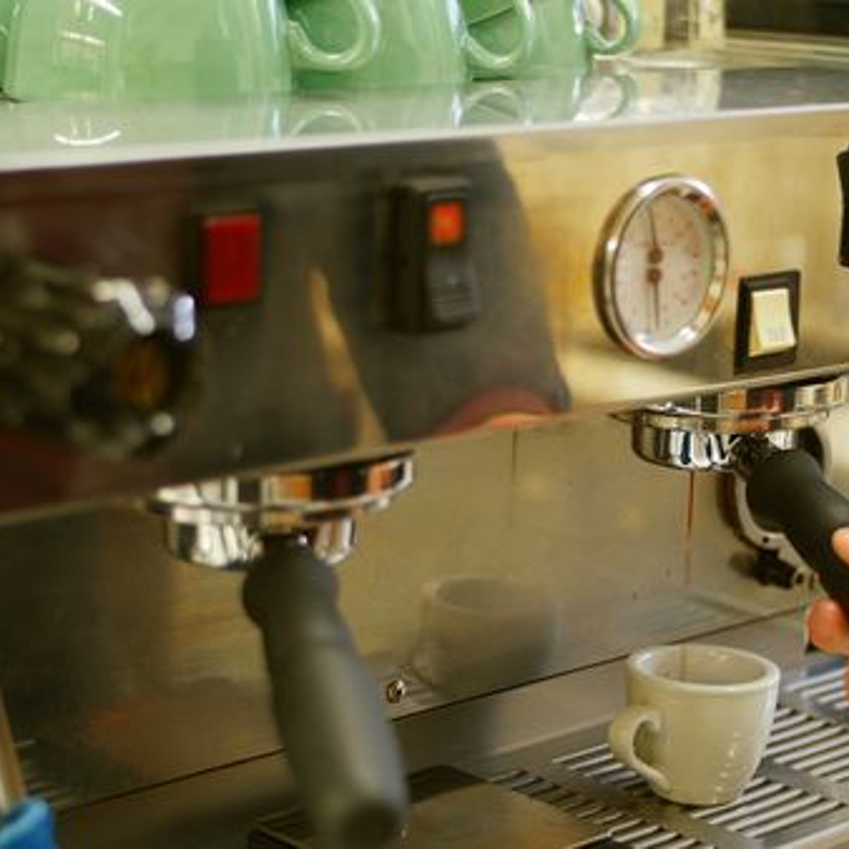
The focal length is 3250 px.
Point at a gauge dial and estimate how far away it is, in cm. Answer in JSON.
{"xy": [661, 267], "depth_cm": 104.1}
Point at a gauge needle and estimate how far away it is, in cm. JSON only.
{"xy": [654, 270], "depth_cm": 103.9}
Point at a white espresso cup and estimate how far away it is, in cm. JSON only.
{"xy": [697, 719], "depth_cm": 124.1}
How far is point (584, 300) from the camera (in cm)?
102.2
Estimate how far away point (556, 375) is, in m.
1.018
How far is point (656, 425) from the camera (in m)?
1.164
